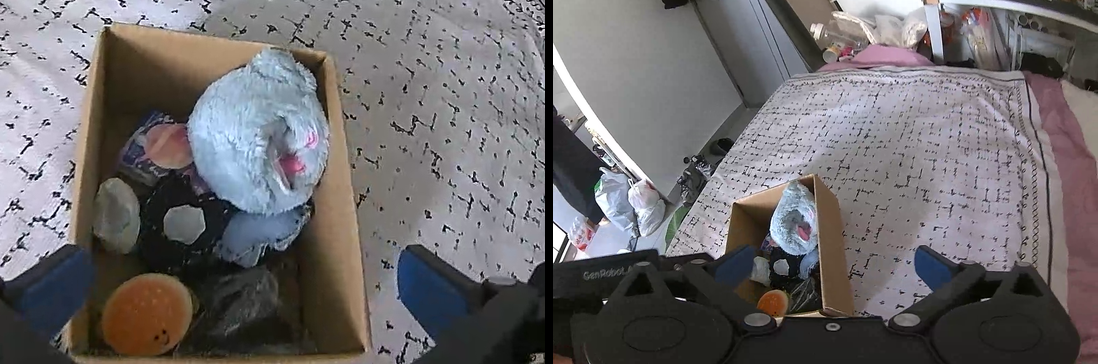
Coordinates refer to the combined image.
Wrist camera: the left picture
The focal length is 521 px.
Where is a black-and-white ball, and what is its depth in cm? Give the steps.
Pixel: (181, 227)
Endpoints: (141, 210), (215, 244)
Apparent size = √((215 − 141)² + (244 − 210)²) = 81 px
Real size ≈ 5.1 cm
Distance from the camera = focal length × real size / apparent size = 521 × 5.1 / 81 = 32.8 cm
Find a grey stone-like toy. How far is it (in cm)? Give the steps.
Pixel: (116, 217)
Endpoints: (116, 177), (116, 252)
Apparent size = 252 − 177 = 75 px
Real size ≈ 4.6 cm
Distance from the camera = focal length × real size / apparent size = 521 × 4.6 / 75 = 32.0 cm
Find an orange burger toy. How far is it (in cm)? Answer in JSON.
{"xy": [146, 315], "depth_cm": 28.4}
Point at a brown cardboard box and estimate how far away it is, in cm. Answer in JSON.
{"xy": [345, 220], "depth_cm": 29.0}
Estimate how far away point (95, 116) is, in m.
0.292
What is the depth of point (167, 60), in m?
0.329
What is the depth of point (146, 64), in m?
0.331
